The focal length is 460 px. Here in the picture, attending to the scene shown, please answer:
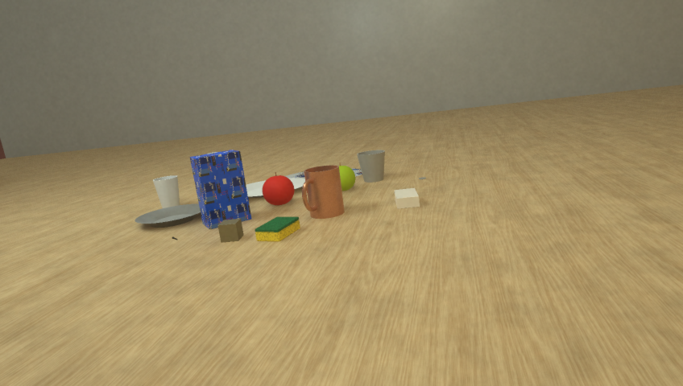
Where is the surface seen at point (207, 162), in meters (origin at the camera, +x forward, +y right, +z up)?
(1.036, -0.302, 0.068)

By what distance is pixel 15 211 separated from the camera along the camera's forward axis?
1.637 meters

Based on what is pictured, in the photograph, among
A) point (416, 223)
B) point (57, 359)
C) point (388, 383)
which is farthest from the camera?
point (416, 223)

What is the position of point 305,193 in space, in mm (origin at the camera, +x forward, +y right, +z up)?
(996, -78, -1)

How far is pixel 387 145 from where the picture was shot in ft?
7.042

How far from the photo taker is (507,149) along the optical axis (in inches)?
64.80

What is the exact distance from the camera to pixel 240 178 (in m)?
1.079

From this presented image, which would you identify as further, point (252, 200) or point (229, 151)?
point (252, 200)

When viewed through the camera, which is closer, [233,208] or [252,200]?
[233,208]

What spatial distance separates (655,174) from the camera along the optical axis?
1051mm

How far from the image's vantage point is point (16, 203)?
1.801m

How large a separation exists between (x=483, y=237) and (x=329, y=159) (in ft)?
3.970

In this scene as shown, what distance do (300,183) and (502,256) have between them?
0.821m

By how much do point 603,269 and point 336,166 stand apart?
0.601 metres

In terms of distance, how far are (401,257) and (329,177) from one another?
1.083 feet

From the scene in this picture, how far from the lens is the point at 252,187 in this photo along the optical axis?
4.824ft

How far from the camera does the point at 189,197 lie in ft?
4.870
